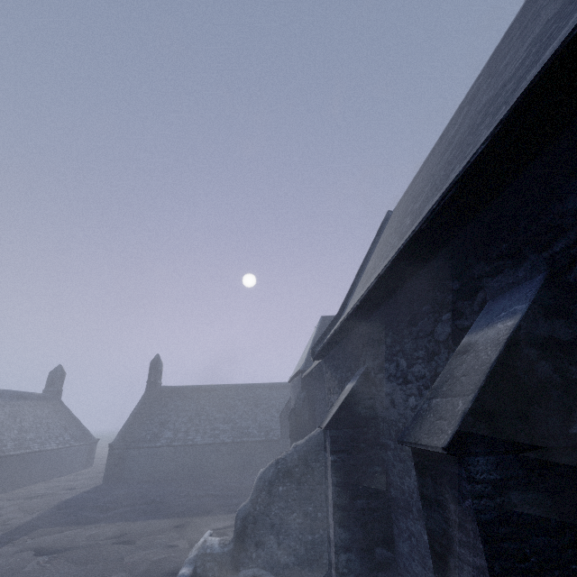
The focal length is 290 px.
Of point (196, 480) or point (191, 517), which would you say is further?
point (196, 480)

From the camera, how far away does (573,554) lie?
155 cm

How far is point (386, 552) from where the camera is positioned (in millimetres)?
4949

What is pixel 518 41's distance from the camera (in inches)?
194

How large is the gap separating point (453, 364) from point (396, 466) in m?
3.41

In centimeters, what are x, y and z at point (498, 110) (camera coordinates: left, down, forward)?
(-286, -243, 393)

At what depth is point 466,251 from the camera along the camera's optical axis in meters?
3.17

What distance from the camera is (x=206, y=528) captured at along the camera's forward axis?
14.5m

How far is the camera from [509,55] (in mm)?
5062

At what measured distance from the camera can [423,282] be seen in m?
4.02

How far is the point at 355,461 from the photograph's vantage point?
5441mm

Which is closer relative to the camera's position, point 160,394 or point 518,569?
point 518,569

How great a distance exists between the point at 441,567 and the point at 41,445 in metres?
41.5

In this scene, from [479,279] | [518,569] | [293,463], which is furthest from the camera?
[293,463]

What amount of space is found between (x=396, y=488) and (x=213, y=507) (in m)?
18.0

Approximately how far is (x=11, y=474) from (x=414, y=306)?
38501 mm

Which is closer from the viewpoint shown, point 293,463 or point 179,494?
point 293,463

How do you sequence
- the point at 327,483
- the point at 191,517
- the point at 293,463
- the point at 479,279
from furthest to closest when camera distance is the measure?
the point at 191,517
the point at 293,463
the point at 327,483
the point at 479,279

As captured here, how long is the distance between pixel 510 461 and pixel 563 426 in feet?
1.39

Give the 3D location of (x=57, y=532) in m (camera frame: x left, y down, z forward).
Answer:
(12.02, 12.67, 14.99)

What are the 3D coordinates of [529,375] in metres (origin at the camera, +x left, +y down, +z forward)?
(-1.58, 0.57, 1.89)

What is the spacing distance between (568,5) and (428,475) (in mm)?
5131

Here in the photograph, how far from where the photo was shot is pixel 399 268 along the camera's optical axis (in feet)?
13.3
